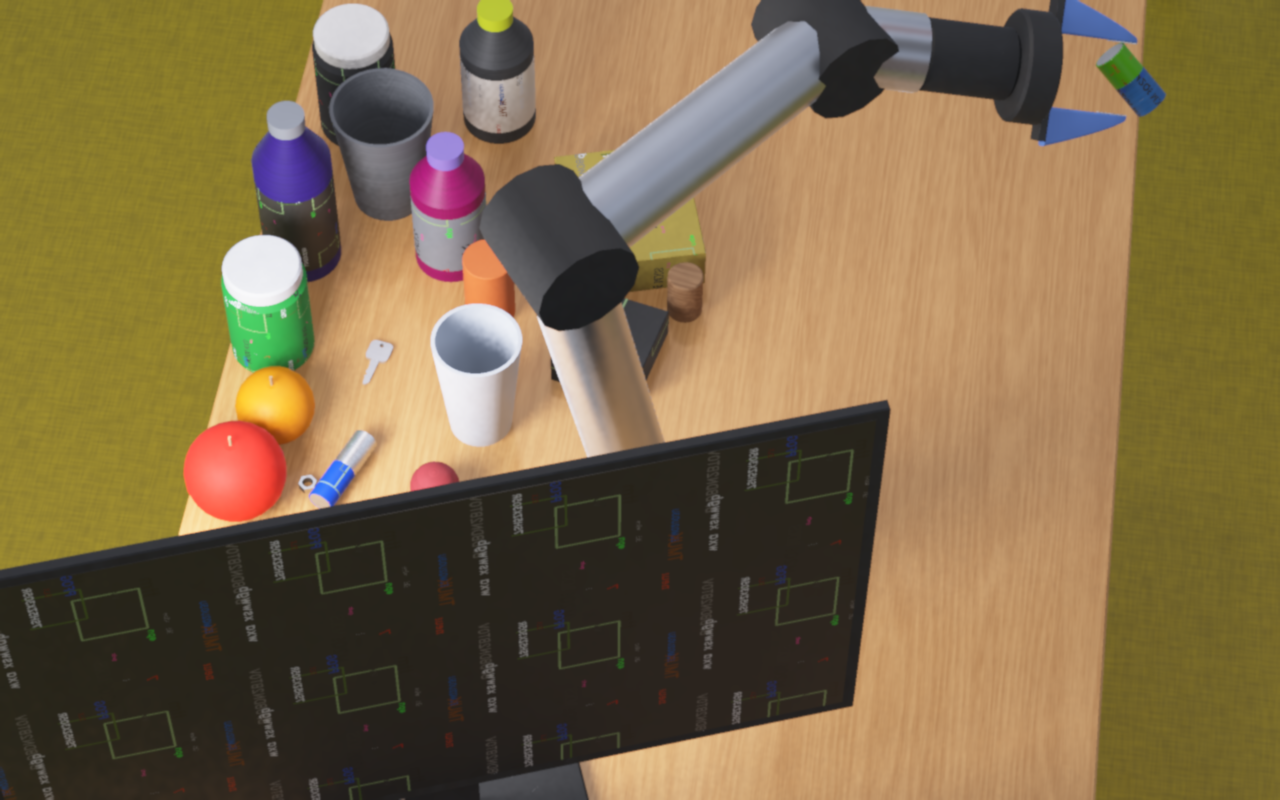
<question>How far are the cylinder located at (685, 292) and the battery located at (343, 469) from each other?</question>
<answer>Approx. 0.32 m.</answer>
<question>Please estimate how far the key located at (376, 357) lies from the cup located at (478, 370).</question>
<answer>Approx. 0.10 m.</answer>
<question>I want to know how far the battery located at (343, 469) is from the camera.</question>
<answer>Approx. 2.48 m.</answer>
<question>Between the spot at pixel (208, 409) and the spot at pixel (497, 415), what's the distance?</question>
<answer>Approx. 1.06 m.</answer>
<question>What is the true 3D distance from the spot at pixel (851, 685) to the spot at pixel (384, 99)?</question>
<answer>Approx. 0.70 m.</answer>
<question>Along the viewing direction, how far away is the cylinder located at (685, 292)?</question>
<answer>Approx. 2.56 m.</answer>
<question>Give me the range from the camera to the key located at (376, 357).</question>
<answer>Approx. 2.57 m.</answer>
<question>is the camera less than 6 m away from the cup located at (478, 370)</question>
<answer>Yes.</answer>
